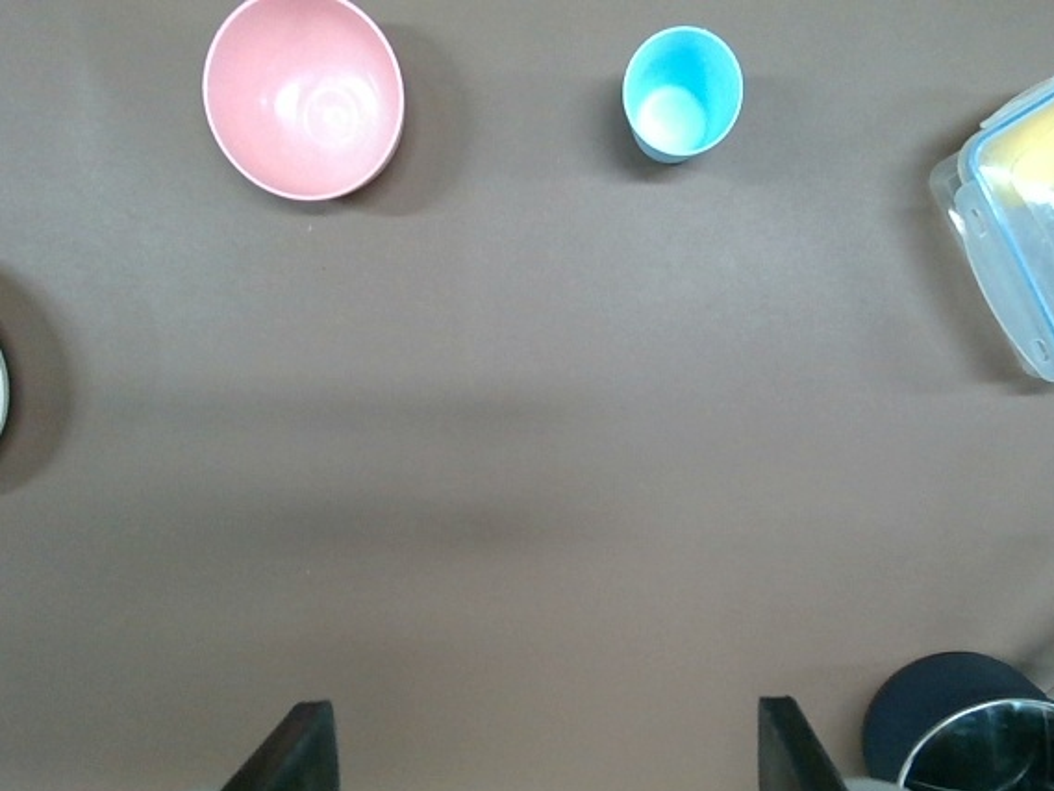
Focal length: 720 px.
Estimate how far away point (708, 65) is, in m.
0.49
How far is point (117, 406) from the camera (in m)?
0.57
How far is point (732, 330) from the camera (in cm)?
56.0
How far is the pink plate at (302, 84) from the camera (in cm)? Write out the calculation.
True size ≈ 13.6 cm
Edge pixels: (204, 100), (402, 100)
Apparent size = 402 − 204 = 198 px
Distance = focal length × true size ÷ apparent size = 720 × 13.6 ÷ 198 = 49.5 cm
